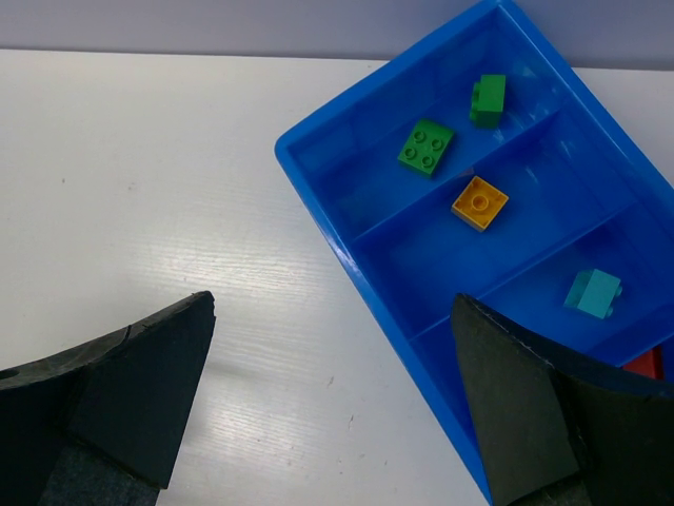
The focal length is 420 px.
To set a sponge in the opposite half of the image from the yellow brick at (478,205), should the robot put it in the left or right half?
left

Compared with the left side of the image, does the right side show more or less of the blue bin at (591,206)?
more

